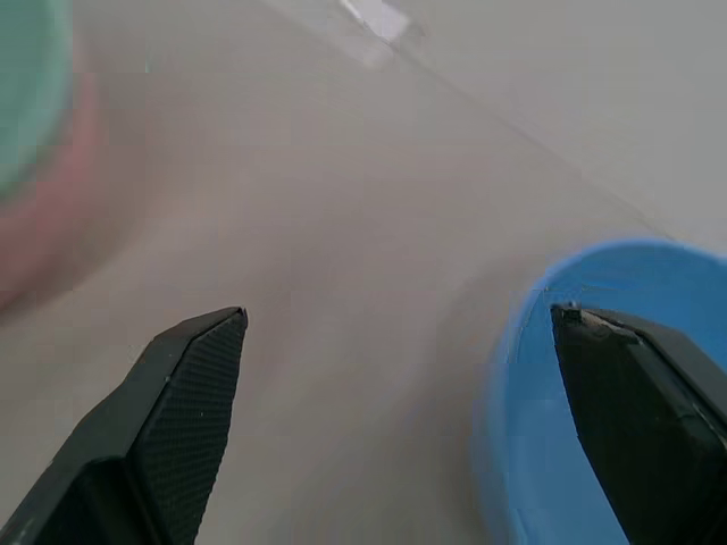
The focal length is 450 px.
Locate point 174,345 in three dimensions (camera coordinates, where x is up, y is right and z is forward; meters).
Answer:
(-0.012, -0.030, 0.075)

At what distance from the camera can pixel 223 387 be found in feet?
0.285

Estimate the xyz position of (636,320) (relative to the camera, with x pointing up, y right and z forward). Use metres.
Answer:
(-0.009, 0.050, 0.079)

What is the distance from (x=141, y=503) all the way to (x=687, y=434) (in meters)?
0.074

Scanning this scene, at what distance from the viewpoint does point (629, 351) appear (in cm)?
7.2

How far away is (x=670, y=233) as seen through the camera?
259 millimetres

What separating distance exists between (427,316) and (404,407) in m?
0.045

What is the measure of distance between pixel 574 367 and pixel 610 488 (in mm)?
23

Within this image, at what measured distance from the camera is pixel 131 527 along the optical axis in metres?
0.060

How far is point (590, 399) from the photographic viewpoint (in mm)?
83

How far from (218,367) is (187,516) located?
2.6 centimetres

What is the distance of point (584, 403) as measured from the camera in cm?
8.6

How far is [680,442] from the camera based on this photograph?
0.198 feet

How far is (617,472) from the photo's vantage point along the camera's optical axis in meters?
0.074

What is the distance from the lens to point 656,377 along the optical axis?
66 millimetres

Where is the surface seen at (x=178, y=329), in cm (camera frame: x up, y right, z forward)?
(-1.1, -3.2, 8.2)

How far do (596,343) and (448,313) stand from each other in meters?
0.116
